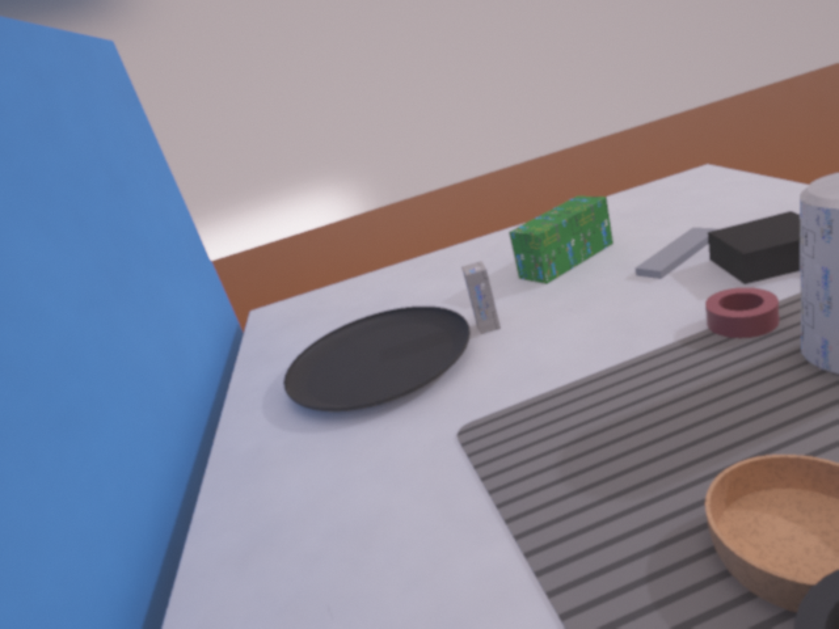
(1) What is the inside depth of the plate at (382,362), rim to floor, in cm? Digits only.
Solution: 1.2
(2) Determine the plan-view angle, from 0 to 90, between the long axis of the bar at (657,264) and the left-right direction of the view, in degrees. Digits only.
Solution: 38
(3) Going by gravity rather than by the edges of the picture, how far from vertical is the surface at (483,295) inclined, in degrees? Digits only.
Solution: 0
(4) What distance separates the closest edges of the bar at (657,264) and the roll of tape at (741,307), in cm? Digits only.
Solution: 9.4
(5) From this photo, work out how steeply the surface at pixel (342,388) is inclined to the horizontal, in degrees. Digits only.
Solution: 0
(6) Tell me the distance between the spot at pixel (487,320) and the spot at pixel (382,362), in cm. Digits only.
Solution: 11.2
